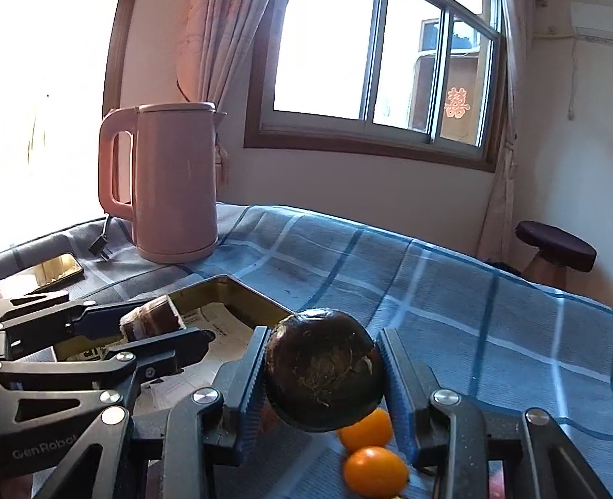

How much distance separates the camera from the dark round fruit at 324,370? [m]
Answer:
0.09
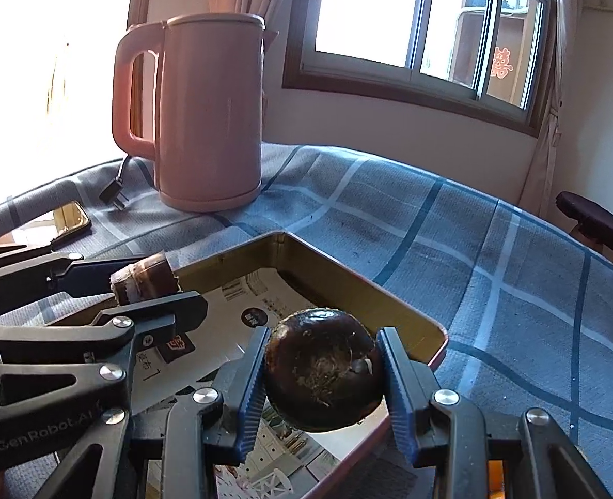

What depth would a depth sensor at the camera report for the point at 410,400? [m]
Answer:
0.07
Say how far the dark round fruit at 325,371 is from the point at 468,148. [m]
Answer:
1.74
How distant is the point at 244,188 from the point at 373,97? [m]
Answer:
1.00
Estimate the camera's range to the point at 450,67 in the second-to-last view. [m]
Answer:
1.62
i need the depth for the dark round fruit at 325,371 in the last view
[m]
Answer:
0.09
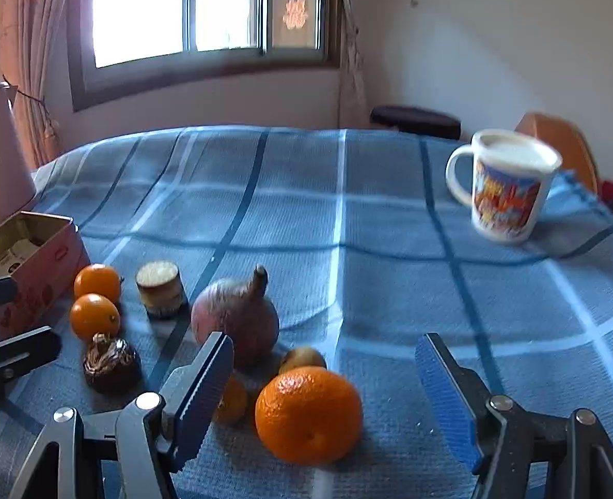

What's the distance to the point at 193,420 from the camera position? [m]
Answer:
0.07
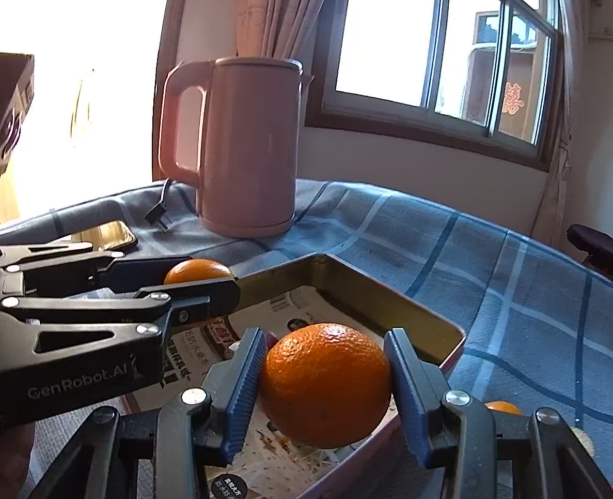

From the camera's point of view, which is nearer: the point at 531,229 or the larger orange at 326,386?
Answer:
larger orange at 326,386
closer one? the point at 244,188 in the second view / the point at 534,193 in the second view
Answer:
point at 244,188 in the second view
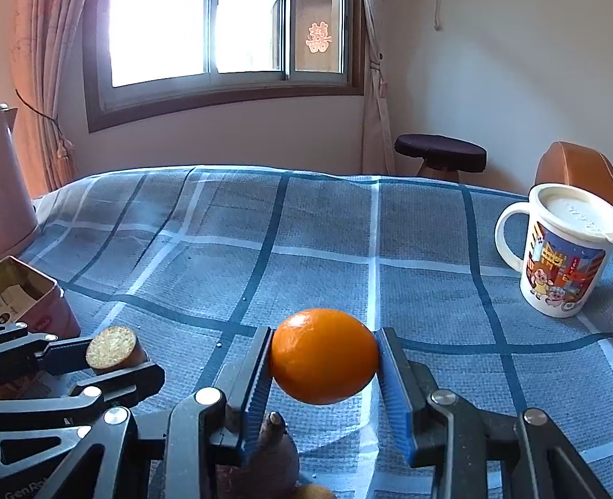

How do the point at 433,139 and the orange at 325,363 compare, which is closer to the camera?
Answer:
orange at 325,363
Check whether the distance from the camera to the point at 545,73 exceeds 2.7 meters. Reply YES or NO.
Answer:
NO
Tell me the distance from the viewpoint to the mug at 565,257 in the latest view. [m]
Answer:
0.19
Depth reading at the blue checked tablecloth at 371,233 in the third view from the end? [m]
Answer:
0.29
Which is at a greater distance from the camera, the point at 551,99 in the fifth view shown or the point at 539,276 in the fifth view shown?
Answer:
point at 551,99 in the fifth view shown
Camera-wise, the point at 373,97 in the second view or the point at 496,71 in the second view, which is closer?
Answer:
point at 373,97 in the second view
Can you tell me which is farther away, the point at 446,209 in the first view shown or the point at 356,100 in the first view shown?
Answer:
point at 446,209 in the first view shown
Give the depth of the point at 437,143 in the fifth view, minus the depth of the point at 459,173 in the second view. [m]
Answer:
0.28
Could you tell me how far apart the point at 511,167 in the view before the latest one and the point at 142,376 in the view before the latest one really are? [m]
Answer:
2.04
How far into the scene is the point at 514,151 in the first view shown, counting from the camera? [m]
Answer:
1.89
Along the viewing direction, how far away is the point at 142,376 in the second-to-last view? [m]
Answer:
0.08
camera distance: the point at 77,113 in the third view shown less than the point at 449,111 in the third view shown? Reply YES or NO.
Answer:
YES
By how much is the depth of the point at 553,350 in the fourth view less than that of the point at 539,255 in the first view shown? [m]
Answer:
1.38
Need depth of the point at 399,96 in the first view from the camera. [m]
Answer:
1.52
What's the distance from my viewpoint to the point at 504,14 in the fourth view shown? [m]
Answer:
1.17
